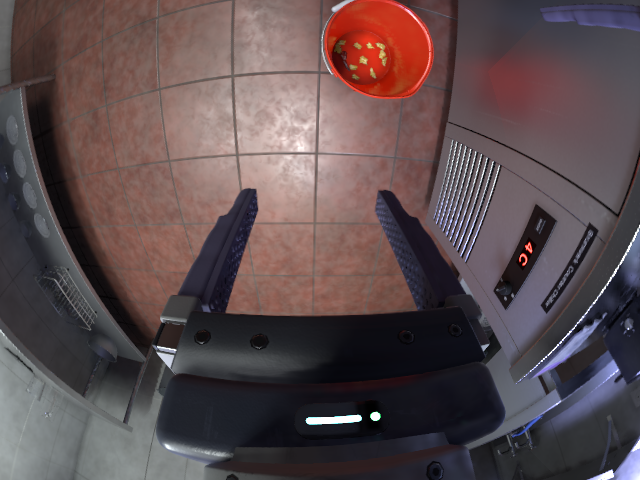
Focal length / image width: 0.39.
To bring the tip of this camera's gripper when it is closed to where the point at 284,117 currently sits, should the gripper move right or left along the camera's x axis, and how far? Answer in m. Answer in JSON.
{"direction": "left", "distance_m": 0.123}

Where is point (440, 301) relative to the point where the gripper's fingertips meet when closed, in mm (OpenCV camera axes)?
(46, 50, -84)

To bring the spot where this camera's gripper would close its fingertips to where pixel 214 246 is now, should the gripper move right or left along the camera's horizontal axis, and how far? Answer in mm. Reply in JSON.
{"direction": "left", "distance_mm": 45}

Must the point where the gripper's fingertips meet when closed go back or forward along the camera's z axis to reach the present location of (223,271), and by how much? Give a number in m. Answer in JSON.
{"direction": "back", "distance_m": 0.072}

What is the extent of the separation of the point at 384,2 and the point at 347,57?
28.5 centimetres

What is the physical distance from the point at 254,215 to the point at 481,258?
2.125ft

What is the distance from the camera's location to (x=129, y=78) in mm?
623

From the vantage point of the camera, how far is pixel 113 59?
21.89 inches

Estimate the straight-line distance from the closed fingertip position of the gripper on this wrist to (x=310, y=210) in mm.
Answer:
852

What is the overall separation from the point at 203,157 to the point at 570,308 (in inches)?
45.57

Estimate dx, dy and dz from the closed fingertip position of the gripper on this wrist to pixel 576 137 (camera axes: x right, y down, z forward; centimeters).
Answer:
(45.9, -15.5, 7.9)

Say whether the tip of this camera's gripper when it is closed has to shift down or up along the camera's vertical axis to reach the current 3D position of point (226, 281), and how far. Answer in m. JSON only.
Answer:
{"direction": "down", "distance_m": 0.044}

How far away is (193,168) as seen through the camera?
875 mm

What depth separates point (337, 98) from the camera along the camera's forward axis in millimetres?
762

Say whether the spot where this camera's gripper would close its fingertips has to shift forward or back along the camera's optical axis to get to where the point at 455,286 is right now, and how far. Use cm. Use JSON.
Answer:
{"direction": "back", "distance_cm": 7.9}

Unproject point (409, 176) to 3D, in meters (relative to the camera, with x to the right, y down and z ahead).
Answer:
(0.361, -0.256, 0.937)

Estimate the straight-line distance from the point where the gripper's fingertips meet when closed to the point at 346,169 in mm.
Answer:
795

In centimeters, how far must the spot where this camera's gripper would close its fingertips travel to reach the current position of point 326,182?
80.3

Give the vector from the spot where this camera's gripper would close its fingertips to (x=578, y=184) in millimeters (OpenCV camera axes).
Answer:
(458, -71, 94)

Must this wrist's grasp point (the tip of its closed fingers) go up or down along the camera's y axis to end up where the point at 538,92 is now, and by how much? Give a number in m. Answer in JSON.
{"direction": "up", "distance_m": 0.279}
